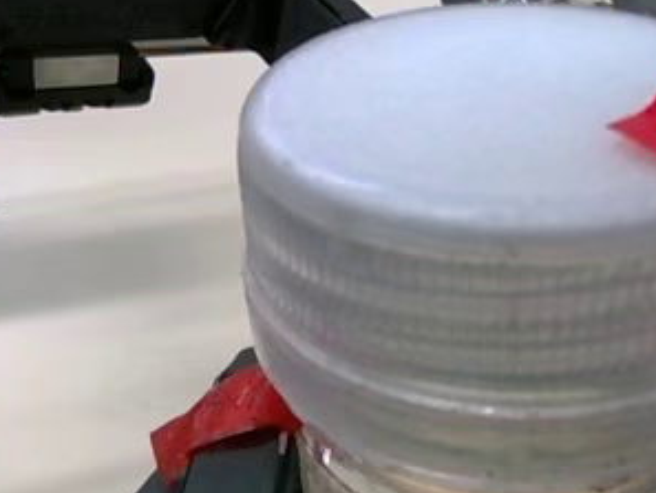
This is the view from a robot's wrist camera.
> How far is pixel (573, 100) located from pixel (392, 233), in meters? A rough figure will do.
0.02 meters
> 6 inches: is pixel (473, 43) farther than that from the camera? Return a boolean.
false
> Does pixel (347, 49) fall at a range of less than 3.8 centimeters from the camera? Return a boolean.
false
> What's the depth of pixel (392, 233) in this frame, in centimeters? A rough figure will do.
5 centimeters
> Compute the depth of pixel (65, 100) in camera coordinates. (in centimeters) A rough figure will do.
18 centimeters
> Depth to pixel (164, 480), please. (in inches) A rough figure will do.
3 inches
